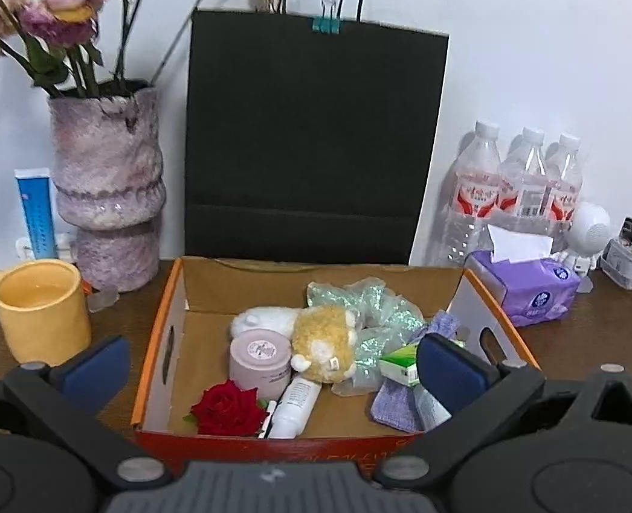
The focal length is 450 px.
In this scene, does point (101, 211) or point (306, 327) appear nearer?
point (306, 327)

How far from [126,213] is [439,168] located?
0.407 metres

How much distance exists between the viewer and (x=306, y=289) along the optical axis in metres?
0.495

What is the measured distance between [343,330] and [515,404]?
0.302 metres

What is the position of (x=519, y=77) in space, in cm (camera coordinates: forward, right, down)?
(54.1, 28.6, -23.9)

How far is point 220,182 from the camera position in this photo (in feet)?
1.471

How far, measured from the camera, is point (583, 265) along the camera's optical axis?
638mm

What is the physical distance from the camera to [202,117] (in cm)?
41.6

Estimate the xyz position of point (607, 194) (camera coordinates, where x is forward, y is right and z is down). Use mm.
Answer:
(649, 500, -96)

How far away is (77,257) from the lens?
0.505 m

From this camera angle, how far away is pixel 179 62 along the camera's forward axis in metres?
0.488

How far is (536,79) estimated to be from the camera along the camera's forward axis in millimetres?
545

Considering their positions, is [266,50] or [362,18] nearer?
[266,50]

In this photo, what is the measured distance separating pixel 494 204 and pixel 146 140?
17.26 inches

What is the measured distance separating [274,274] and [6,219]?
0.430m

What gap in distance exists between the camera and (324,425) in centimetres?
38.0

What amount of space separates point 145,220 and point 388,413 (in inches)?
12.90

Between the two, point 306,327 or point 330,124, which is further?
point 330,124

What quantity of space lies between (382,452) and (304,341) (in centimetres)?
11.5

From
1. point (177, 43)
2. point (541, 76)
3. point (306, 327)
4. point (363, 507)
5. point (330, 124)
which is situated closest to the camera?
point (363, 507)

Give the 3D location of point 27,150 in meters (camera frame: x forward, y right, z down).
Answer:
(0.517, -0.394, -0.142)

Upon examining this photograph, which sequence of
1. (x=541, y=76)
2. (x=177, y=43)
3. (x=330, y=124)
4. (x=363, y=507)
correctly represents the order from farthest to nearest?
1. (x=541, y=76)
2. (x=177, y=43)
3. (x=330, y=124)
4. (x=363, y=507)

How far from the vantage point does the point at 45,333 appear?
0.363m
